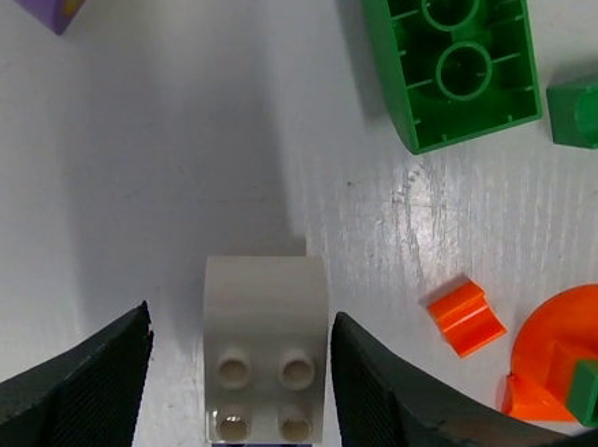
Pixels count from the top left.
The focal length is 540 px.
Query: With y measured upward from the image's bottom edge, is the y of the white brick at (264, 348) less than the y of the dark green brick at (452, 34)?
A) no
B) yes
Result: B) yes
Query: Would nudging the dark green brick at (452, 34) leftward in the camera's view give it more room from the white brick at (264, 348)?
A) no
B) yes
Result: A) no
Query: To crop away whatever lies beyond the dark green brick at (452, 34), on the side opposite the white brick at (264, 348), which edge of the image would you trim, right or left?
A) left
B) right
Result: B) right
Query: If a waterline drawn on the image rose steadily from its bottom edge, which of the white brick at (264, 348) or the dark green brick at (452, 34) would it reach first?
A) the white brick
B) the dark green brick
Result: A) the white brick
